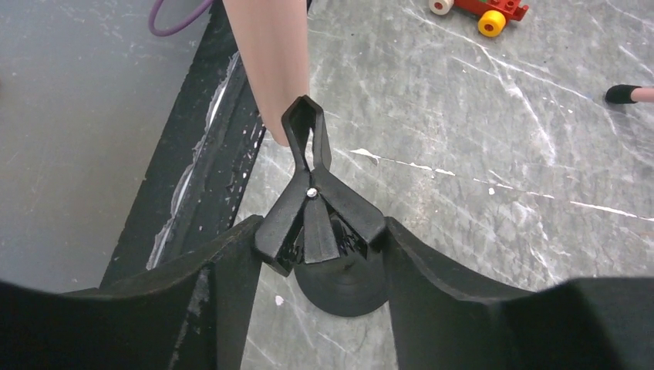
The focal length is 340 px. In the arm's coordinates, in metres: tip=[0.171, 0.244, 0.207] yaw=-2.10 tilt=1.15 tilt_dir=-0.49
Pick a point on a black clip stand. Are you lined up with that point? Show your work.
Black clip stand: pixel (321, 211)
Spot straight below the gripper: (320, 225)
Error right in the picture ≈ 0.002 m
Error up in the picture ≈ 0.002 m
Picture right, in the arm's axes = (cos(yaw), sin(yaw)) = (cos(-2.10), sin(-2.10)) = (-0.505, -0.863)
Picture up, in the arm's axes = (-sin(yaw), cos(yaw)) = (0.863, -0.505)
Move = error right × picture right + error up × picture up = 0.002 × (-0.505, -0.863) + 0.002 × (0.863, -0.505) = (0.001, -0.003) m
New position = tip + move = (0.171, 0.244) + (0.001, -0.003) = (0.172, 0.241) m
Distance to move = √(0.001² + (-0.003)²) = 0.003 m
Lined up (within 0.02 m)? 0.003 < 0.02, so yes
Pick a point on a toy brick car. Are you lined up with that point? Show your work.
Toy brick car: pixel (493, 21)
Spot straight below the gripper: (320, 225)
Error right in the picture ≈ 0.170 m
Error up in the picture ≈ 0.254 m
Picture right, in the arm's axes = (cos(yaw), sin(yaw)) = (cos(-2.10), sin(-2.10)) = (-0.505, -0.863)
Picture up, in the arm's axes = (-sin(yaw), cos(yaw)) = (0.863, -0.505)
Move = error right × picture right + error up × picture up = 0.170 × (-0.505, -0.863) + 0.254 × (0.863, -0.505) = (0.133, -0.275) m
New position = tip + move = (0.171, 0.244) + (0.133, -0.275) = (0.304, -0.031) m
Distance to move = √(0.133² + (-0.275)²) = 0.305 m
Lined up (within 0.02 m)? 0.305 ≥ 0.02, so no
